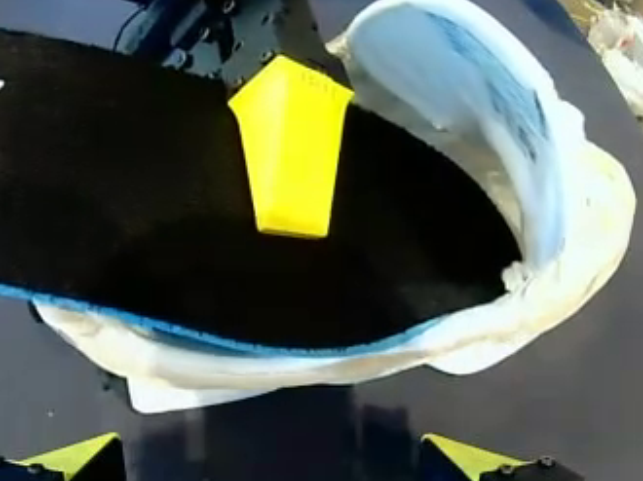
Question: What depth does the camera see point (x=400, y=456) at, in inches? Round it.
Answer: It's about 7 inches away.

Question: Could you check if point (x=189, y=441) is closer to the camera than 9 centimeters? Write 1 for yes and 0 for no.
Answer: 0

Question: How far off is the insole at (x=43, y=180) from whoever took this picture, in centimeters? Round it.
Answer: Approximately 6 centimeters.

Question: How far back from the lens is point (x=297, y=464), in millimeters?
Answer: Maybe 167 millimeters.

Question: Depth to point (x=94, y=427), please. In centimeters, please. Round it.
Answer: About 16 centimeters.

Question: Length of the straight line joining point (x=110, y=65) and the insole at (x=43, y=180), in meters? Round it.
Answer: It's about 0.03 meters.

